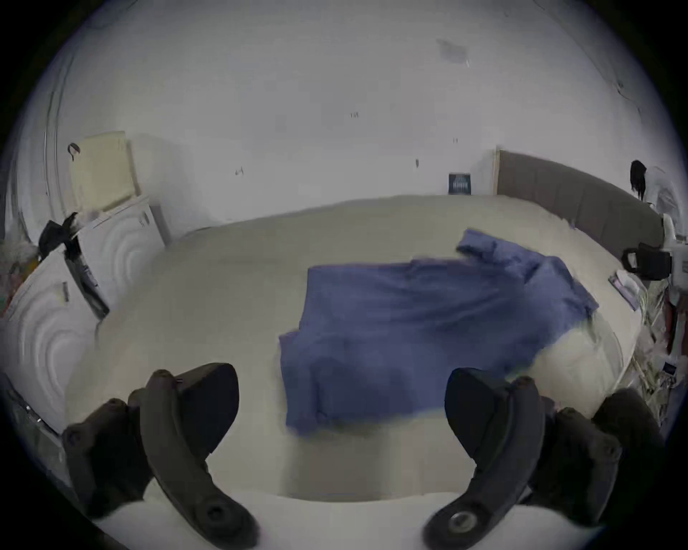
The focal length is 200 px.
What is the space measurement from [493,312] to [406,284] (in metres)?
0.17

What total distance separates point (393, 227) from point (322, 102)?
76.5 cm

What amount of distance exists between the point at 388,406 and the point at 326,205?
0.99m

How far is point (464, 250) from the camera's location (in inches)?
18.26

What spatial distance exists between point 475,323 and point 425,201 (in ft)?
2.68

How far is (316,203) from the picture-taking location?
1.05 meters

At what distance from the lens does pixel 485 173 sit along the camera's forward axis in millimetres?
1031

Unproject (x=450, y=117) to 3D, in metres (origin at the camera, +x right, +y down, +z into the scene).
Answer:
(0.613, -0.921, 0.835)

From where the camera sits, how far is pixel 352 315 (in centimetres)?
32.6

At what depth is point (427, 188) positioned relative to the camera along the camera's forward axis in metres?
1.08

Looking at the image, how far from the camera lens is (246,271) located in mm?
481

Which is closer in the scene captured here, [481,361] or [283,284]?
[481,361]

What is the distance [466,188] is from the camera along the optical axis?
109.1cm

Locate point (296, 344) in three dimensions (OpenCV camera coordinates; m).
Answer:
(-0.070, 0.101, 0.284)

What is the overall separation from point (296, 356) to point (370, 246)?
1.154ft

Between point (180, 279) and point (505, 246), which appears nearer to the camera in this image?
point (505, 246)

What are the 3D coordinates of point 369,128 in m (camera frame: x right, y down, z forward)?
(0.128, -0.764, 0.865)

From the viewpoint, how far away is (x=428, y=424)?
0.18 metres

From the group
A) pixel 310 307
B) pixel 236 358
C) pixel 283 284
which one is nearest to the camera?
pixel 236 358

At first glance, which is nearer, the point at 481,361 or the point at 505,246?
the point at 481,361

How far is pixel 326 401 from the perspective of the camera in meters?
0.21

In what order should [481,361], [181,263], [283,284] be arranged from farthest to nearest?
[181,263] > [283,284] > [481,361]

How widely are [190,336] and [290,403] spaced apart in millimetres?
257
